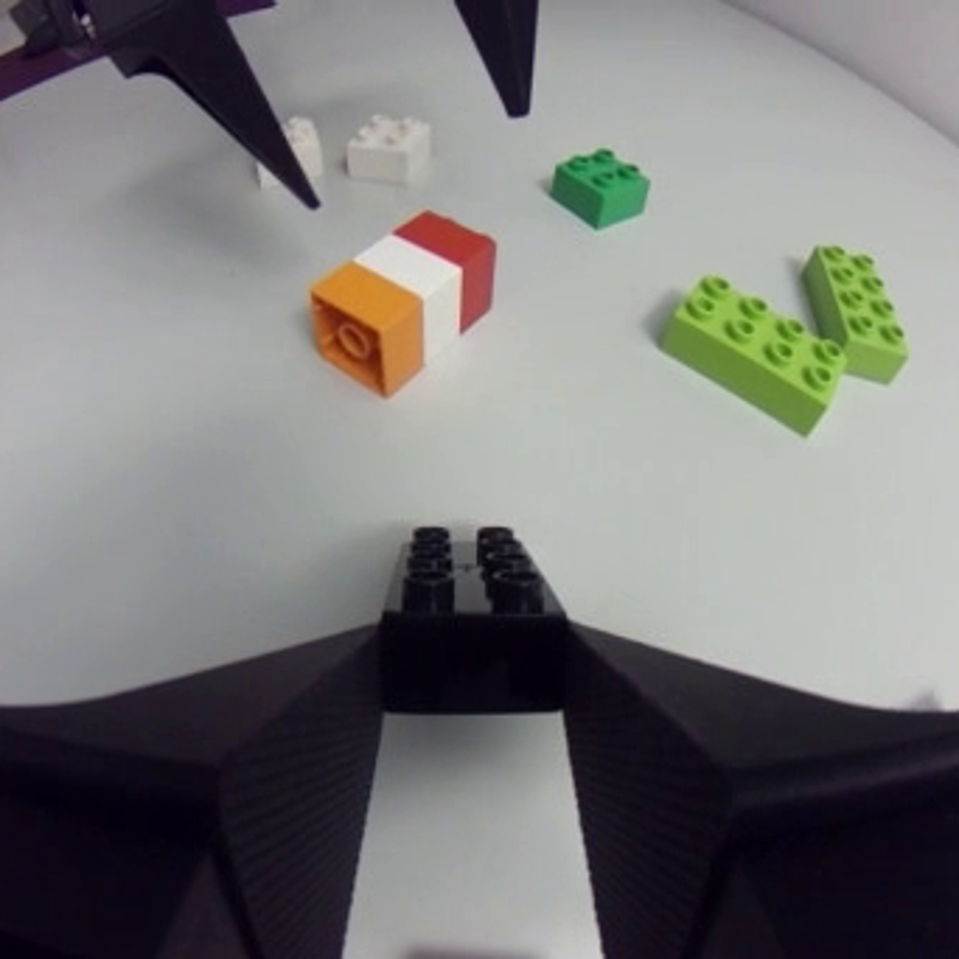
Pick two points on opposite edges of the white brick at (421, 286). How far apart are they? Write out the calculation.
Actual span ≈ 4.2 cm
Edge pixels: (387, 236), (457, 338)
Span in the image = √((457 - 387)² + (338 - 236)²) = 124 px
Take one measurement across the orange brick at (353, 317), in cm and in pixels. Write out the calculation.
Actual span ≈ 4.2 cm
Edge pixels: (311, 291), (423, 361)
Span in the image = √((423 - 311)² + (361 - 291)²) = 132 px
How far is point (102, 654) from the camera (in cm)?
15.2
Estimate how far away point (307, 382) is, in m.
0.208
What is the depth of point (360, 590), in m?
0.169
